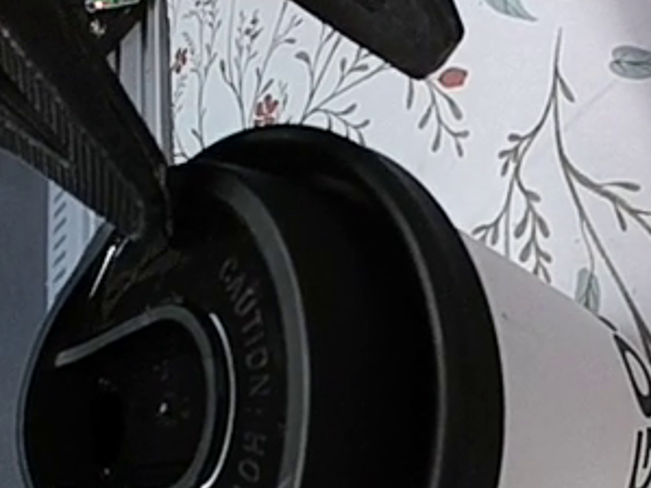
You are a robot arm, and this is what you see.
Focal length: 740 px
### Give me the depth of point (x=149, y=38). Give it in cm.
40.9 centimeters

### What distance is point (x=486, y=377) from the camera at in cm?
8.3 centimeters

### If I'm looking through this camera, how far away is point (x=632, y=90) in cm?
18.8 centimeters

